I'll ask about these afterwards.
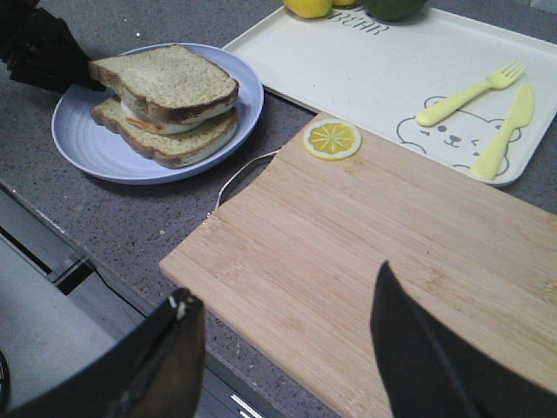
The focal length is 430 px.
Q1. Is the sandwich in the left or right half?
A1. left

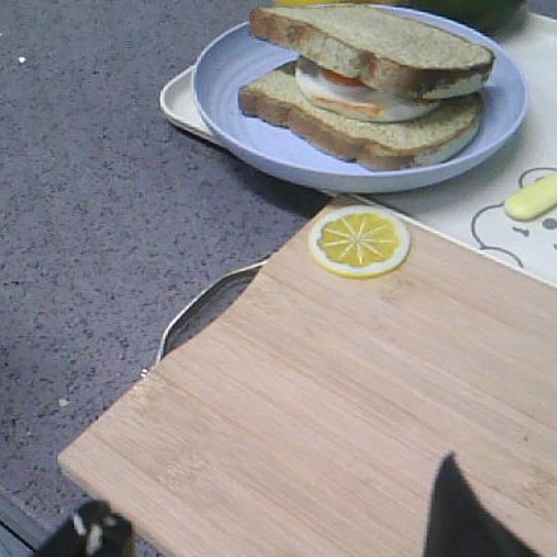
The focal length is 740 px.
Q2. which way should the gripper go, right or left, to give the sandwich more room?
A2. left

